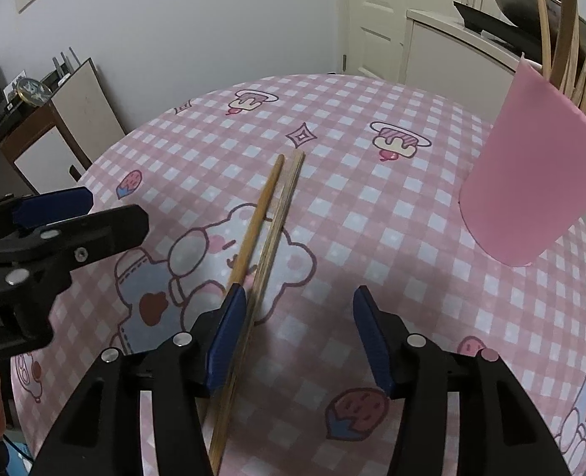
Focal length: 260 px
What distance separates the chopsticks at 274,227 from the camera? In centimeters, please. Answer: 15.2 cm
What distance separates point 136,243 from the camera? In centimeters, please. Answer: 9.5 cm
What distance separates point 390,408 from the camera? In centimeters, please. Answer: 9.6 cm
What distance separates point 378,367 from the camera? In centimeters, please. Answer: 7.7 cm
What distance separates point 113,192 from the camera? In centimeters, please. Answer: 18.3 cm
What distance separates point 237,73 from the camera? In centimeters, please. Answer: 123.9 cm
